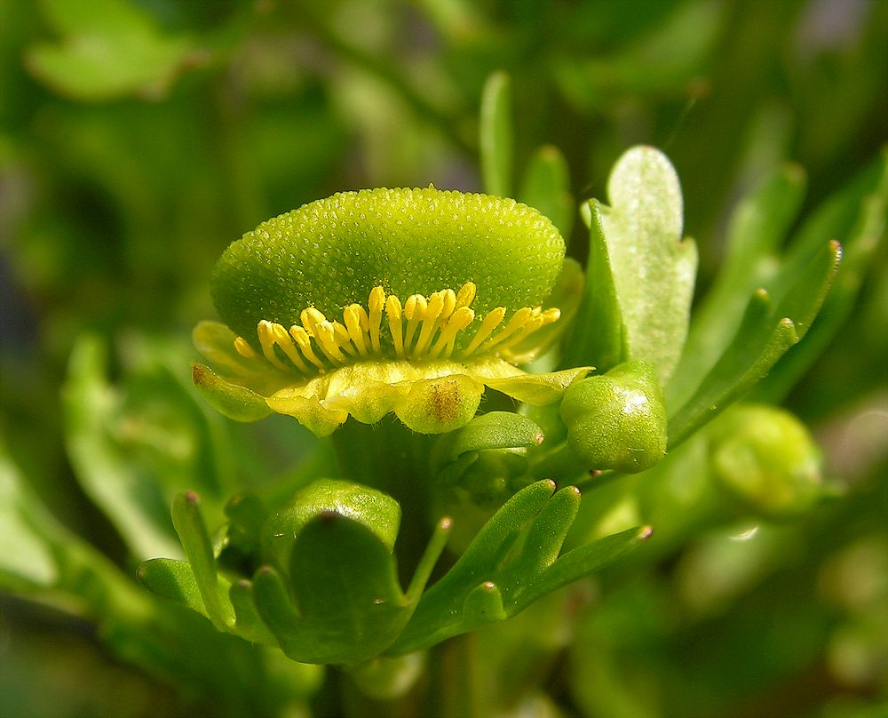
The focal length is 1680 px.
By my estimate, the flower at x=383, y=309 is 47 mm from the camera.
Between the leaf at x=648, y=257 and the surface at x=645, y=12, the greater distance from the camera belongs to the surface at x=645, y=12.
The straight-line distance between the green leaf at x=738, y=275 and the green flower bud at x=328, y=507 is 20 mm.
The straight-line distance between the ring of stamens at x=405, y=332 and the surface at x=645, y=12 is 32 mm.
